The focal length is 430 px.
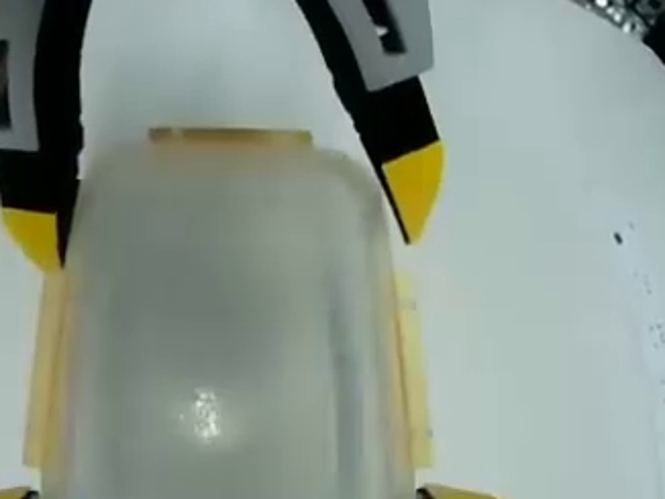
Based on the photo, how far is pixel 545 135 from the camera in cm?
33.7

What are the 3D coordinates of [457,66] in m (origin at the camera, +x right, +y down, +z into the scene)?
(0.119, -0.162, 0.352)

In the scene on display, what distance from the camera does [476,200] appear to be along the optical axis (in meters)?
0.27

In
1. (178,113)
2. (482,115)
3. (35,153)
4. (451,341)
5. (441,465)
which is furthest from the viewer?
(482,115)

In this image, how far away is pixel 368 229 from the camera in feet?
0.52

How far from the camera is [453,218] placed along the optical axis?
258 millimetres

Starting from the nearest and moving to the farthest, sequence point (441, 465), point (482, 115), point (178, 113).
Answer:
point (441, 465)
point (178, 113)
point (482, 115)

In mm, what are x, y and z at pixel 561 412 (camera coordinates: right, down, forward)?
(140, 88, 216)

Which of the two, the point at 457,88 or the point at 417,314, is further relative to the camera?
the point at 457,88

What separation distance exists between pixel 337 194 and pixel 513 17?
18.86 inches

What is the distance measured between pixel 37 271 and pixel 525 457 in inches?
10.78

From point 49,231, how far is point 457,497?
5.73 inches

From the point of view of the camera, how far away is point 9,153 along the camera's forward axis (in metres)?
0.10

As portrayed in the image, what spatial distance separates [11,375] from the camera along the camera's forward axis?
0.15m

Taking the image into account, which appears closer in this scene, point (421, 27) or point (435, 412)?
point (421, 27)

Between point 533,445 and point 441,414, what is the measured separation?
0.06 m

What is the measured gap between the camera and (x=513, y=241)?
10.38 inches

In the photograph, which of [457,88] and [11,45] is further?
[457,88]

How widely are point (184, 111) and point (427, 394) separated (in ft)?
0.70

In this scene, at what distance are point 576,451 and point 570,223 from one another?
16.0 cm

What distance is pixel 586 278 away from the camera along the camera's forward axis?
0.27 metres

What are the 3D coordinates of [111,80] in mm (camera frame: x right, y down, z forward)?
(-144, -122, 254)

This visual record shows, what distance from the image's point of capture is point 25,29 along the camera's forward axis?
7.5 centimetres
